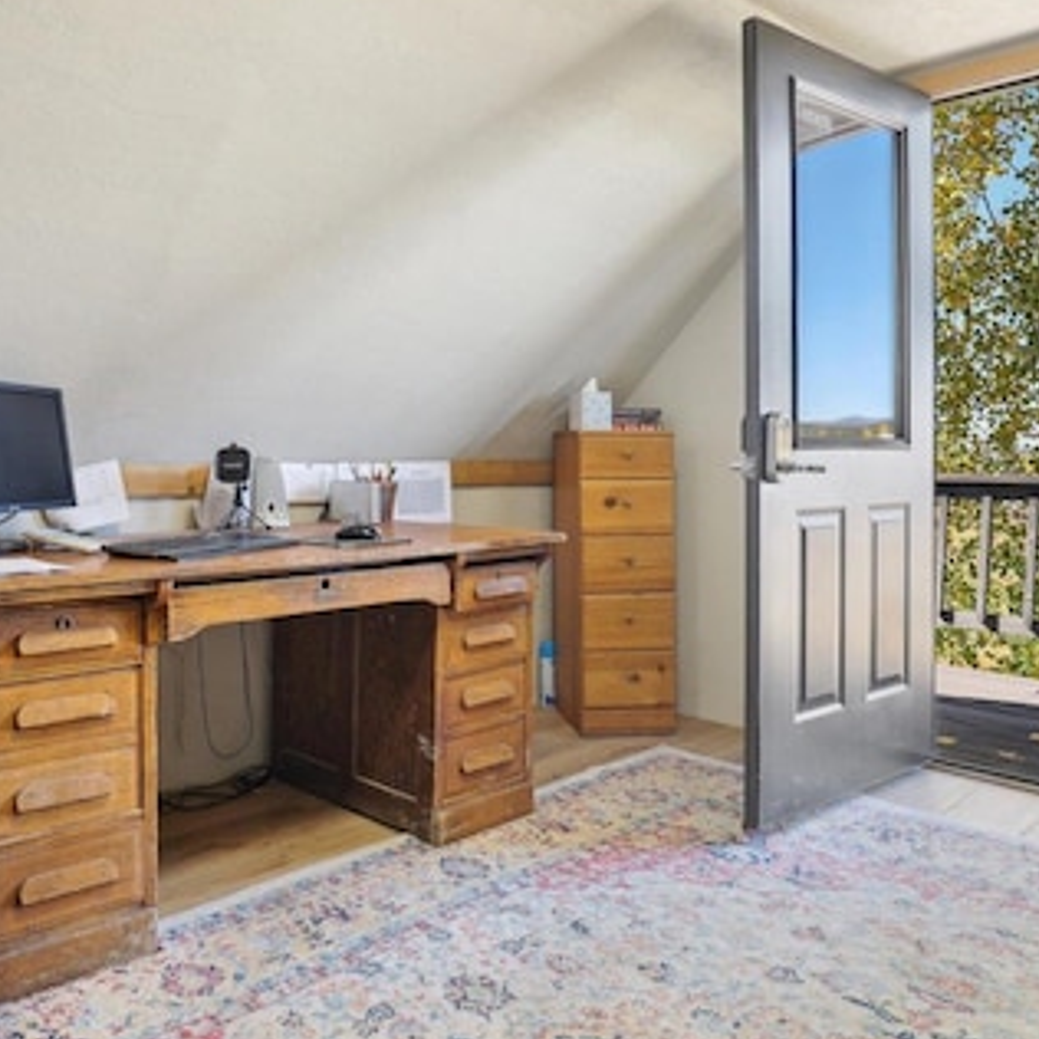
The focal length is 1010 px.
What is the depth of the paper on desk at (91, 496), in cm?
249.2
